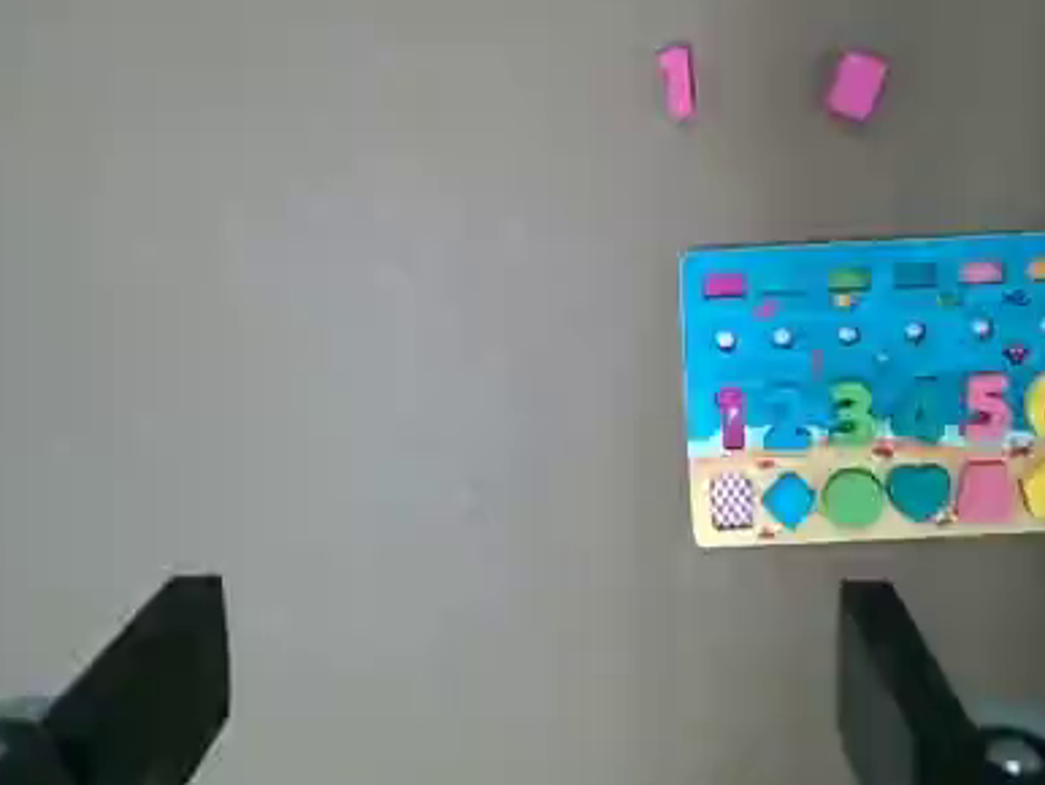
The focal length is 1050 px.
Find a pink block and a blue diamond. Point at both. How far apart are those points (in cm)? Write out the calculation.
Pink block: at (856, 85), depth: about 58.3 cm
Blue diamond: at (791, 496), depth: about 62.4 cm
Offset in the image plane: about 24.0 cm
Depth offset = 62.4 - 58.3 = 4.1 cm
Distance = sqrt(offset in the image plane^2 + depth offset^2) = sqrt(24.0^2 + 4.1^2) = 24.3 cm
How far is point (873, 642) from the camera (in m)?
0.12
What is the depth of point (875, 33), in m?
0.59
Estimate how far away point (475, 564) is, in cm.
63.9
